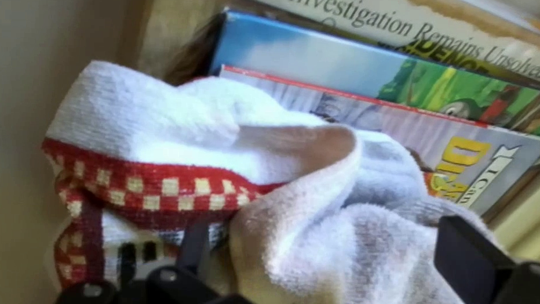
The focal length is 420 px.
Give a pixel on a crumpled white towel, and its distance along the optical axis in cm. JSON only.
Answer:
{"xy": [196, 119], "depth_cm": 16.3}

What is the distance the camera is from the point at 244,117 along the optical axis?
17.4cm

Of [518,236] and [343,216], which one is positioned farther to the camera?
[518,236]

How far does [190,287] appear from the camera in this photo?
0.352 ft

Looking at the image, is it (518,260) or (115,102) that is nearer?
(115,102)

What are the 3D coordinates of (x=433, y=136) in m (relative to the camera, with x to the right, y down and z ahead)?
(0.094, -0.009, 0.252)

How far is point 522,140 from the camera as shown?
277 mm

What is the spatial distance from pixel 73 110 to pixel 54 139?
14 millimetres

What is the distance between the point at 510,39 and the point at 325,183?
13.5 centimetres

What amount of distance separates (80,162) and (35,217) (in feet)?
0.571

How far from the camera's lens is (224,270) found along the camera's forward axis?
0.596 ft

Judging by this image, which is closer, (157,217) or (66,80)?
(157,217)

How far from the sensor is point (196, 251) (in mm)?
128

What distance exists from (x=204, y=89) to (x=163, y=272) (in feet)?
0.274

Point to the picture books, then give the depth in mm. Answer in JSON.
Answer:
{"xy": [301, 50], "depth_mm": 199}

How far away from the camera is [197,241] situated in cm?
13.4

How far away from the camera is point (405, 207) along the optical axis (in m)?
0.211

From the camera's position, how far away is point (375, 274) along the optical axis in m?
0.180

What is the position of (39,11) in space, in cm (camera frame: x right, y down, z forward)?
(-11.2, -6.8, 20.5)
